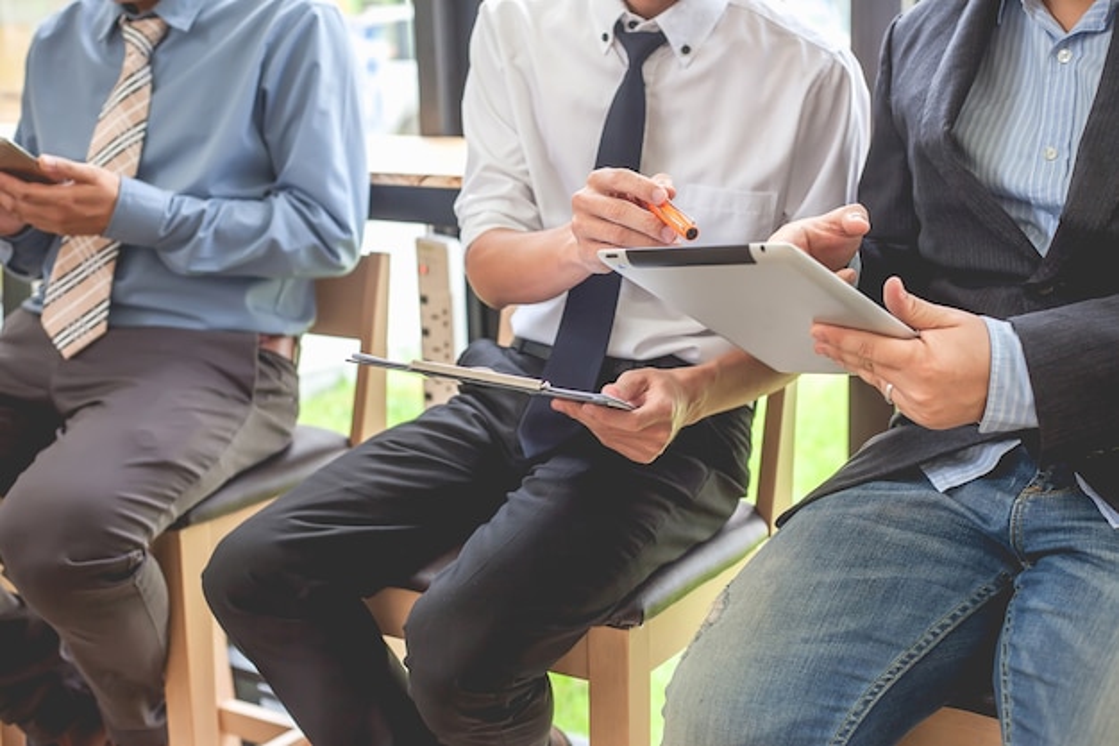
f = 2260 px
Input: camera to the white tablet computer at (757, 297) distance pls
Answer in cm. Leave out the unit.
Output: 163.2
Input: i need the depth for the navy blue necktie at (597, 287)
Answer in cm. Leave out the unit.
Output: 192.6
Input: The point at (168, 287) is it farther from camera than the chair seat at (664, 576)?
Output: yes
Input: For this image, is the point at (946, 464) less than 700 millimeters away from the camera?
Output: no
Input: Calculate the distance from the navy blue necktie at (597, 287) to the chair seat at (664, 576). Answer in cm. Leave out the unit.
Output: 25.6
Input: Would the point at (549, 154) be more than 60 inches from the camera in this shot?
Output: yes
